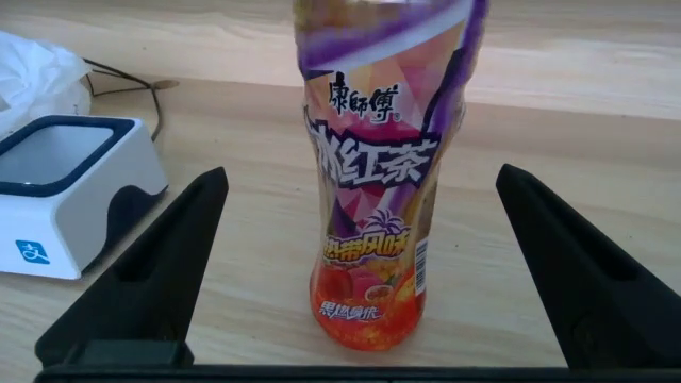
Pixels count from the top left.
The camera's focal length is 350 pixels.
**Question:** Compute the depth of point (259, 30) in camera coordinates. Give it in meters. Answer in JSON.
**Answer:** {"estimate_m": 0.525}

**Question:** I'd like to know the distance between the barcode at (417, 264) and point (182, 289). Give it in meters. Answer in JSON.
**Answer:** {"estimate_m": 0.111}

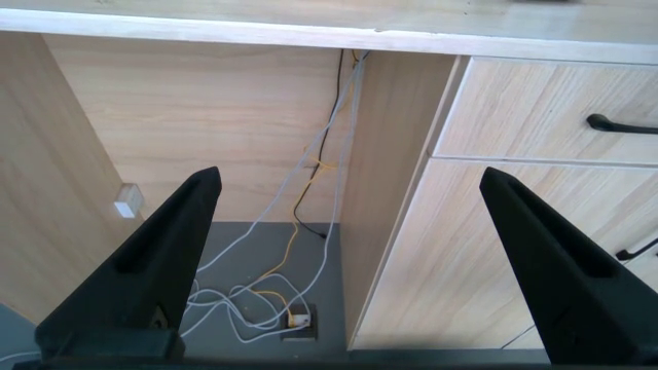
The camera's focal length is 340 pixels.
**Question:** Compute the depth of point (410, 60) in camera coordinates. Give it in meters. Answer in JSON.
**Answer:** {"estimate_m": 0.474}

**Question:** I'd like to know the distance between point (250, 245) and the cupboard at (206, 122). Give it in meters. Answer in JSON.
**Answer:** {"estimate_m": 0.478}

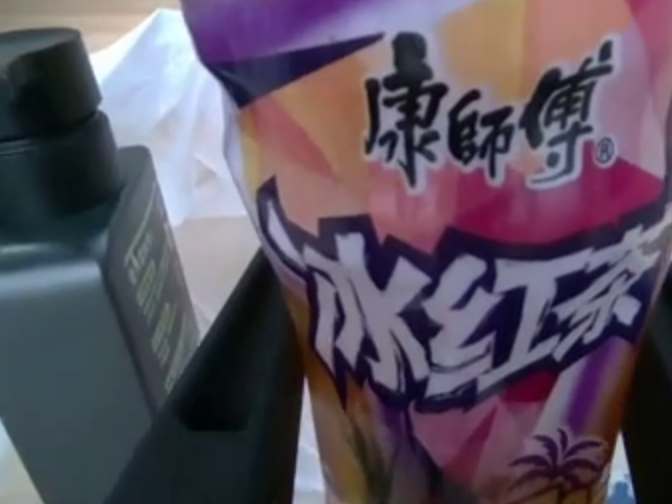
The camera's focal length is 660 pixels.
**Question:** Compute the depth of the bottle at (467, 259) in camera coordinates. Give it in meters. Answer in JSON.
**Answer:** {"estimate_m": 0.072}

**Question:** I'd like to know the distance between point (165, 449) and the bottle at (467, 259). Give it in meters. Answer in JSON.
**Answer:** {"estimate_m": 0.043}

